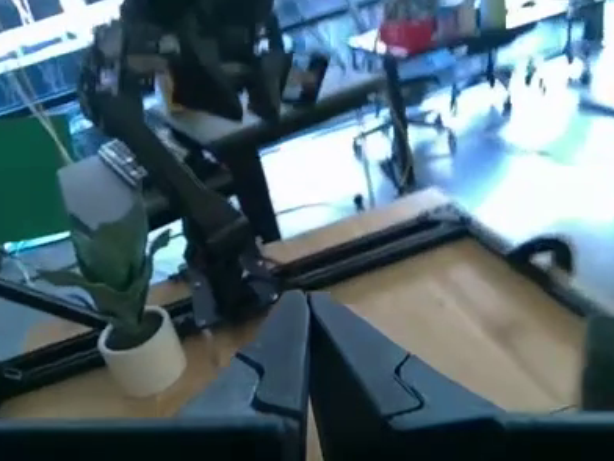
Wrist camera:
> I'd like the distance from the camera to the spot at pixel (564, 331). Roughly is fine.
Approximately 0.60 metres.
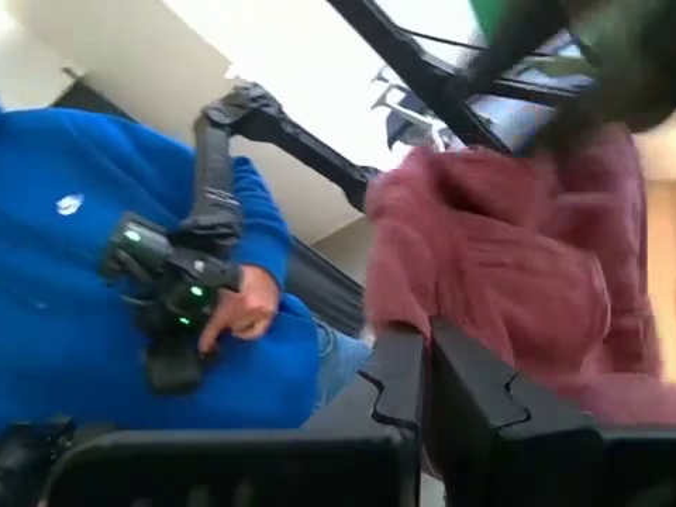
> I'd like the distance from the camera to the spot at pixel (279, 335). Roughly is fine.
Approximately 0.72 metres.
